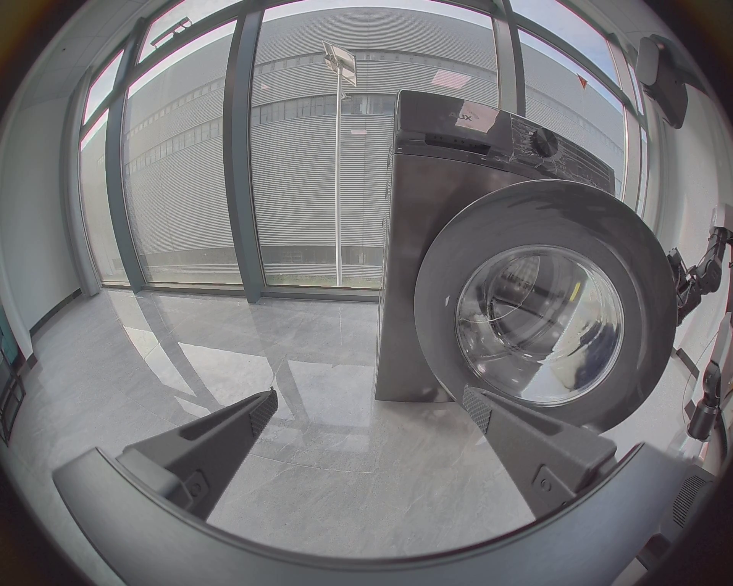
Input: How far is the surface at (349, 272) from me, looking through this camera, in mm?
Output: 1243 mm, roughly.
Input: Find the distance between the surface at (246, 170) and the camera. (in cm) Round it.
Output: Looks like 92 cm.
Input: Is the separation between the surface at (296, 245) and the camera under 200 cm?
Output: yes
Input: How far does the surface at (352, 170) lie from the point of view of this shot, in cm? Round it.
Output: The surface at (352, 170) sits about 96 cm away.
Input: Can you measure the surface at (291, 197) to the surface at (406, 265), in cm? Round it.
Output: Approximately 95 cm.
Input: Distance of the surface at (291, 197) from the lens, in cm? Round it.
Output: Around 103 cm.
